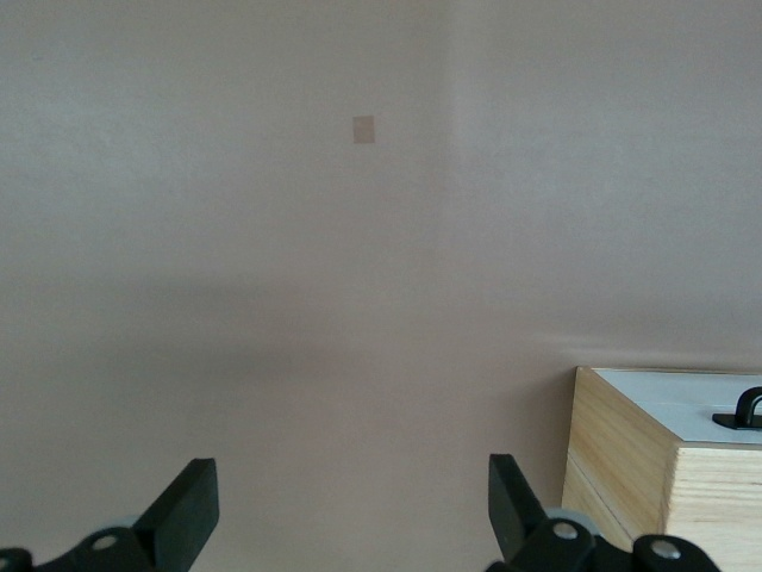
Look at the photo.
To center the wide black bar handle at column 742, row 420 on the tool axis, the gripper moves 0.323 m right and 0.071 m down.
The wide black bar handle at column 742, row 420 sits 0.404 m from the gripper's fingertips.
